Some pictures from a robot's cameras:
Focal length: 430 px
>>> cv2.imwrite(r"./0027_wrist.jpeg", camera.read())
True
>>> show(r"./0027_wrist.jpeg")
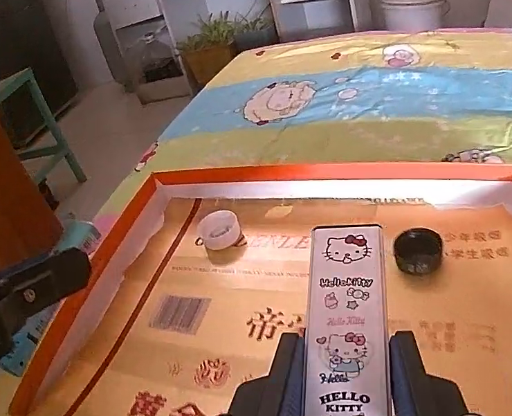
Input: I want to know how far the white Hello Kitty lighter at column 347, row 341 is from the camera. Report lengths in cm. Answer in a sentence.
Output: The distance between the lens and the white Hello Kitty lighter at column 347, row 341 is 11.5 centimetres.
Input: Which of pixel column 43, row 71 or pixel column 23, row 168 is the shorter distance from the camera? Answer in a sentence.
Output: Between pixel column 43, row 71 and pixel column 23, row 168, the one that comes first in depth is pixel column 23, row 168.
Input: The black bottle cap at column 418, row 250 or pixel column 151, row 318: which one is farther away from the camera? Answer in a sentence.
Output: Checking the black bottle cap at column 418, row 250 against pixel column 151, row 318, the farther from the camera turns out to be pixel column 151, row 318.
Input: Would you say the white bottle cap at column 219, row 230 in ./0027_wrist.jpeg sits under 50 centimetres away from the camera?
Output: Yes
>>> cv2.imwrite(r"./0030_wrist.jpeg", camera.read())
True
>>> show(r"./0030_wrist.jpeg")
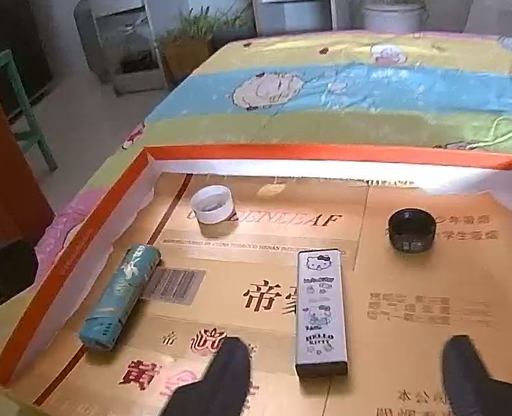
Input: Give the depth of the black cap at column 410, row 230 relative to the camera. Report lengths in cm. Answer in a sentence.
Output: The black cap at column 410, row 230 lies at roughly 24.6 centimetres from the camera.
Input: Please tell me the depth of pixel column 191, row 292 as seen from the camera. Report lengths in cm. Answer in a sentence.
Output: Measured from the camera, pixel column 191, row 292 is 25.9 centimetres away.
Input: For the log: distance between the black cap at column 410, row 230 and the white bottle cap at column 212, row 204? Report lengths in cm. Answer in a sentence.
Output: The direct distance between the black cap at column 410, row 230 and the white bottle cap at column 212, row 204 works out to 14.0 centimetres.
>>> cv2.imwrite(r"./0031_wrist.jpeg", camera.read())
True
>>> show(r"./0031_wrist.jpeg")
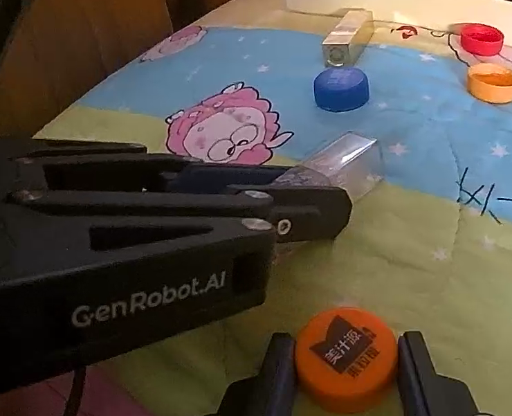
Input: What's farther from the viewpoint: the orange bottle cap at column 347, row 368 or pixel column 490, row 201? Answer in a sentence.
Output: Of the orange bottle cap at column 347, row 368 and pixel column 490, row 201, the one sitting further away is pixel column 490, row 201.
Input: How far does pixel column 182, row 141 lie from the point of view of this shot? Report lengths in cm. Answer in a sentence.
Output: The z-distance from the camera to pixel column 182, row 141 is 23.0 centimetres.
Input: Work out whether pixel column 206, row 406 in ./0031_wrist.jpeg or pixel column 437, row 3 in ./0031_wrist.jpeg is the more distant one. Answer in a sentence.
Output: Between pixel column 206, row 406 in ./0031_wrist.jpeg and pixel column 437, row 3 in ./0031_wrist.jpeg, the greater distance from the camera belongs to pixel column 437, row 3 in ./0031_wrist.jpeg.
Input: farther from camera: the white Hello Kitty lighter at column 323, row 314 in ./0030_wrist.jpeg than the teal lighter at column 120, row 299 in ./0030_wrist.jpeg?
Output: No
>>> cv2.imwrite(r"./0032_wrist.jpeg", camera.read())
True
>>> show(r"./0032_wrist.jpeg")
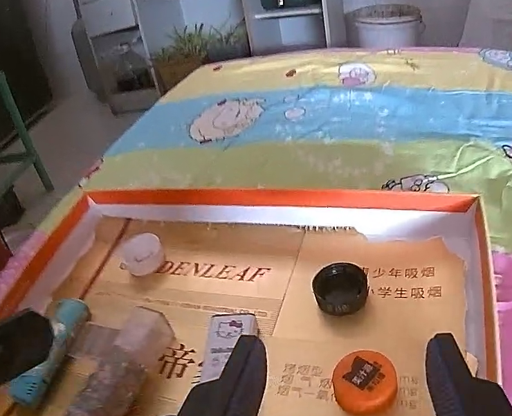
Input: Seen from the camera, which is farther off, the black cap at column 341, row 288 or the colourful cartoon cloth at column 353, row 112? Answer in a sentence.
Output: For the black cap at column 341, row 288 versus the colourful cartoon cloth at column 353, row 112, the deeper object is the colourful cartoon cloth.
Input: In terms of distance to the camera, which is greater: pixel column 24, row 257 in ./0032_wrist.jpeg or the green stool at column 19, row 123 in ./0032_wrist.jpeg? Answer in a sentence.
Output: Of pixel column 24, row 257 in ./0032_wrist.jpeg and the green stool at column 19, row 123 in ./0032_wrist.jpeg, the one with the larger depth is the green stool at column 19, row 123 in ./0032_wrist.jpeg.
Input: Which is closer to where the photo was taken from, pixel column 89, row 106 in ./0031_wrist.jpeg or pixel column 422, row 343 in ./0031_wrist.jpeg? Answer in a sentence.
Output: Between pixel column 89, row 106 in ./0031_wrist.jpeg and pixel column 422, row 343 in ./0031_wrist.jpeg, the one that comes first in depth is pixel column 422, row 343 in ./0031_wrist.jpeg.
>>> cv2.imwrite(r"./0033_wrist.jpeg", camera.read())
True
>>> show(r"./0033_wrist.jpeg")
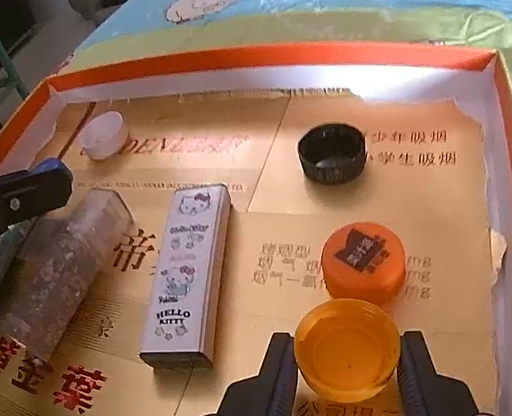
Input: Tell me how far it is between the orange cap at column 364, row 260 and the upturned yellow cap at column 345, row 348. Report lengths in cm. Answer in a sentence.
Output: The actual distance between the orange cap at column 364, row 260 and the upturned yellow cap at column 345, row 348 is close to 3.6 centimetres.
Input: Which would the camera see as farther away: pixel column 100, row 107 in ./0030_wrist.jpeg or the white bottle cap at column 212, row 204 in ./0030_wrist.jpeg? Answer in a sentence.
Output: Of pixel column 100, row 107 in ./0030_wrist.jpeg and the white bottle cap at column 212, row 204 in ./0030_wrist.jpeg, the one with the larger depth is pixel column 100, row 107 in ./0030_wrist.jpeg.
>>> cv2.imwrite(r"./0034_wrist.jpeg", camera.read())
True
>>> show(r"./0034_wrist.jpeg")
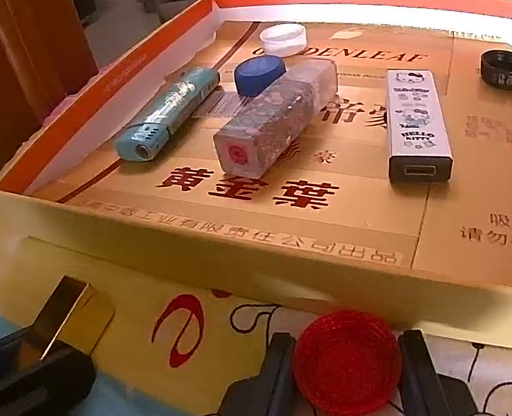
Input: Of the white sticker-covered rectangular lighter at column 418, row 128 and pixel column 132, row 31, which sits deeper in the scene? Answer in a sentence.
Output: Between the white sticker-covered rectangular lighter at column 418, row 128 and pixel column 132, row 31, the one lying at greater depth is pixel column 132, row 31.
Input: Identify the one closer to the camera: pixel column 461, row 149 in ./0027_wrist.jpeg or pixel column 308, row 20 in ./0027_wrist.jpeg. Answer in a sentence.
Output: Between pixel column 461, row 149 in ./0027_wrist.jpeg and pixel column 308, row 20 in ./0027_wrist.jpeg, the one more in the foreground is pixel column 461, row 149 in ./0027_wrist.jpeg.
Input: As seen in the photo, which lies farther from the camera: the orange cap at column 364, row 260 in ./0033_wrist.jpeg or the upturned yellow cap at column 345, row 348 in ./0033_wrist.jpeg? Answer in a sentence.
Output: As for the orange cap at column 364, row 260 in ./0033_wrist.jpeg and the upturned yellow cap at column 345, row 348 in ./0033_wrist.jpeg, the farther away is the orange cap.
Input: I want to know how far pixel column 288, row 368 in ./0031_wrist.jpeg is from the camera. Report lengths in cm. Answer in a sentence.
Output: From the lens, pixel column 288, row 368 in ./0031_wrist.jpeg is about 10.1 centimetres away.
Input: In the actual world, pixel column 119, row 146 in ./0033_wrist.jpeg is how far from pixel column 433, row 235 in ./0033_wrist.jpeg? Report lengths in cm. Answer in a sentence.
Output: Pixel column 433, row 235 in ./0033_wrist.jpeg lies at a distance from pixel column 119, row 146 in ./0033_wrist.jpeg of about 18.2 centimetres.
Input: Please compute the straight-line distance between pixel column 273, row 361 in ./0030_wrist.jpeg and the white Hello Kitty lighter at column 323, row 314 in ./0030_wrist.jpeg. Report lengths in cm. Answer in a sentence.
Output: The distance separating pixel column 273, row 361 in ./0030_wrist.jpeg and the white Hello Kitty lighter at column 323, row 314 in ./0030_wrist.jpeg is roughly 3.6 centimetres.
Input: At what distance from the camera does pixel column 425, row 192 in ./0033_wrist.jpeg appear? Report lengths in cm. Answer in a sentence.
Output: Pixel column 425, row 192 in ./0033_wrist.jpeg appears at a camera distance of 16.8 centimetres.
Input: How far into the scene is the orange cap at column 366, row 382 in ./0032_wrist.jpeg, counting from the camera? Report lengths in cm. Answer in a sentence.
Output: From where the picture was taken, the orange cap at column 366, row 382 in ./0032_wrist.jpeg is about 17.2 centimetres away.
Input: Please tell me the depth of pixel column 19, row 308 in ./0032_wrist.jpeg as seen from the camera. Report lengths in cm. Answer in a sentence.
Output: The camera's distance to pixel column 19, row 308 in ./0032_wrist.jpeg comes out to 26.7 centimetres.
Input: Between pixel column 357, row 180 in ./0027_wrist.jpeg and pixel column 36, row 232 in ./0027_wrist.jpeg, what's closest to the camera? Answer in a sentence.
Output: Comparing pixel column 357, row 180 in ./0027_wrist.jpeg with pixel column 36, row 232 in ./0027_wrist.jpeg, the nearer to the camera is pixel column 357, row 180 in ./0027_wrist.jpeg.
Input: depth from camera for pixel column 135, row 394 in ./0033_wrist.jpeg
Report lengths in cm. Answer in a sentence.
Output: Pixel column 135, row 394 in ./0033_wrist.jpeg lies at roughly 14.1 centimetres from the camera.
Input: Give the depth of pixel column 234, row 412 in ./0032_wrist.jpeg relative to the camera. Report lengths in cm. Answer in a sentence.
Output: The range from the camera to pixel column 234, row 412 in ./0032_wrist.jpeg is 8.6 centimetres.
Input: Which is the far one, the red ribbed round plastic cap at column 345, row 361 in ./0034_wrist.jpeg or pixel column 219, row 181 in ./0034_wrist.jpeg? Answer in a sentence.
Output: Of the red ribbed round plastic cap at column 345, row 361 in ./0034_wrist.jpeg and pixel column 219, row 181 in ./0034_wrist.jpeg, the more distant from the viewpoint is pixel column 219, row 181 in ./0034_wrist.jpeg.
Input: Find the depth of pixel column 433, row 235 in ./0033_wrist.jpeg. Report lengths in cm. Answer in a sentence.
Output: The range from the camera to pixel column 433, row 235 in ./0033_wrist.jpeg is 15.3 centimetres.
